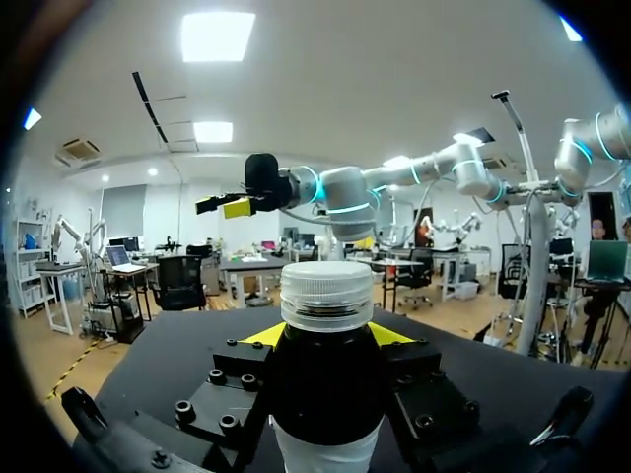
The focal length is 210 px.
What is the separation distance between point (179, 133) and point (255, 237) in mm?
2080

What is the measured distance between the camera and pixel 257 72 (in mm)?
1121

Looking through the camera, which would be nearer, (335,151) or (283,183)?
(283,183)

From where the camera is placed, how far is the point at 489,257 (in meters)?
4.023

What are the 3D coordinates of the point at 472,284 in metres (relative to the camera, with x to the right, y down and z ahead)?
(2.939, 0.804, 3.265)

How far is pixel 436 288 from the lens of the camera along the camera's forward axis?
413.8 cm

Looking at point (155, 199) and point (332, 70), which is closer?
point (332, 70)

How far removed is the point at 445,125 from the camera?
1.903 metres

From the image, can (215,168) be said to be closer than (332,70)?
No

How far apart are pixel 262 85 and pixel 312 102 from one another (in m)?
0.511

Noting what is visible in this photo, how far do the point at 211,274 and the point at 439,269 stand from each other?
4.973m

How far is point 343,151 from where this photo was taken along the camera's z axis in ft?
8.680

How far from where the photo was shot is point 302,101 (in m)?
1.589

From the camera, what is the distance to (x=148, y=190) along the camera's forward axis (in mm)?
2293

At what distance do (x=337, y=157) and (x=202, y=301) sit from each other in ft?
8.214

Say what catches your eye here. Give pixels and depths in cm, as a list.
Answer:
- cap [325, 294]: 8.6 cm

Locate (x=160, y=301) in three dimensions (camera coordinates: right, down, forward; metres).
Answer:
(-1.132, 0.404, 1.095)

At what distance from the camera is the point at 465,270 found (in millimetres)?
3710
